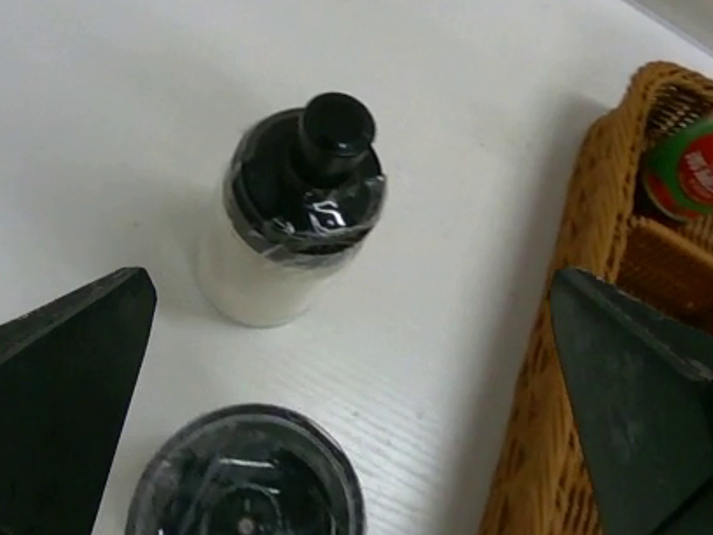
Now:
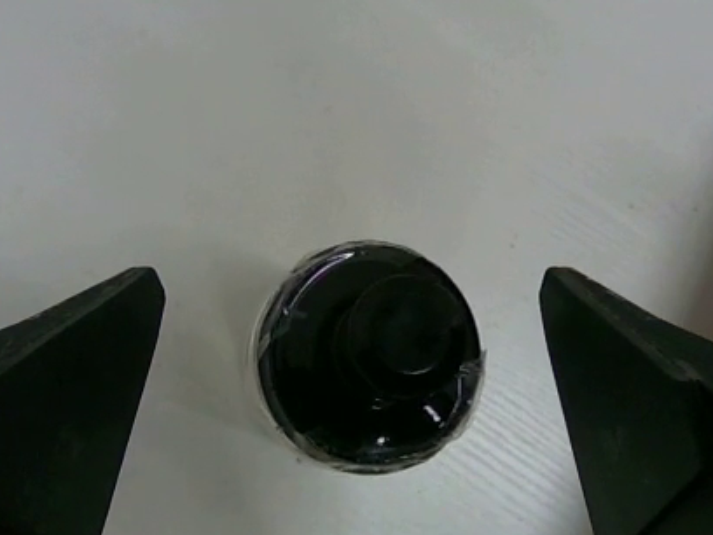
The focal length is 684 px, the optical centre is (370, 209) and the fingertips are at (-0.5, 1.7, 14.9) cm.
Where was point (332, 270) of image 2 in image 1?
[278, 120]
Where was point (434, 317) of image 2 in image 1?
[356, 116]
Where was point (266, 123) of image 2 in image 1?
[192, 89]
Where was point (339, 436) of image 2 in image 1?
[295, 220]
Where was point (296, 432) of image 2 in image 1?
[264, 221]
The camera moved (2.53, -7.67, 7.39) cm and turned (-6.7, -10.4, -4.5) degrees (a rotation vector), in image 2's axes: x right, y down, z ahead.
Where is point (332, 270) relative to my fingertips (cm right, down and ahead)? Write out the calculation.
Match in image 1: (278, 120)
Lens distortion: small
With the camera's turn undone = (278, 120) rotated by (6.7, 10.4, 4.5) degrees = (413, 36)
Disparity in y = 36 - 270 = -234 px
Pixels from centre = 36 - 209 = -173 px
Depth = (focal length * move down - pixels from centre * move ahead) / disparity = (684 * (-7.67) - (-173) * 7.39) / (-234) = (-5246.28 - (-1278.47)) / (-234) = -3967.81 / (-234) = 17.0 cm
Right of the camera = (x - centre x) * depth / focal length = (332 - 370) * 17.0 / 684 = -0.9 cm
Down from the camera = (y - centre y) * depth / focal length = (270 - 209) * 17.0 / 684 = 1.5 cm
From the fingertips = (right, down, depth) - fingertips = (-0.9, 1.5, 17.0) - (-0.5, 1.7, 14.9) = (-0.4, -0.2, 2.1) cm
Between the fingers? maybe
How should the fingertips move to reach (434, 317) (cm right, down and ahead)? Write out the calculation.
Match in image 1: (356, 116)
Lens distortion: small
With the camera's turn undone = (356, 116) rotated by (6.7, 10.4, 4.5) degrees = (493, 35)
Disparity in y = 35 - 317 = -282 px
Pixels from centre = 35 - 209 = -174 px
Depth = (focal length * move down - pixels from centre * move ahead) / disparity = (684 * (-7.67) - (-174) * 7.39) / (-282) = (-5246.28 - (-1285.86)) / (-282) = -3960.42 / (-282) = 14.0 cm
Right of the camera = (x - centre x) * depth / focal length = (434 - 370) * 14.0 / 684 = 1.3 cm
Down from the camera = (y - centre y) * depth / focal length = (317 - 209) * 14.0 / 684 = 2.2 cm
From the fingertips = (right, down, depth) - fingertips = (1.3, 2.2, 14.0) - (-0.5, 1.7, 14.9) = (1.8, 0.5, -0.9) cm
Between the fingers? yes
